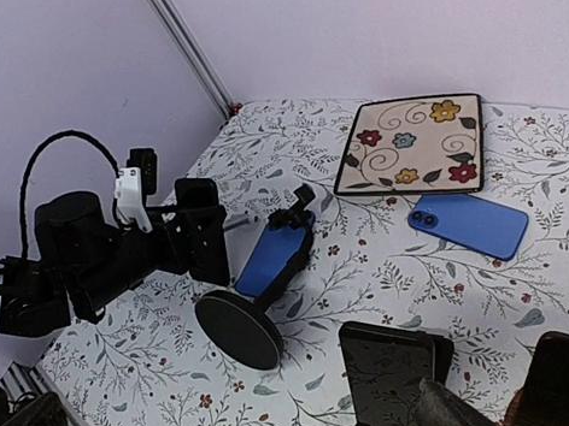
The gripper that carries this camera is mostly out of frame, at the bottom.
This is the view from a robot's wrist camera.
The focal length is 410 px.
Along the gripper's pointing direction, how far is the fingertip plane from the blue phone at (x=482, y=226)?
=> 0.310 meters
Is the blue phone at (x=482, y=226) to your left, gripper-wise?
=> no
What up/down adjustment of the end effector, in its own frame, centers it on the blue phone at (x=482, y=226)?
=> down 0.114 meters
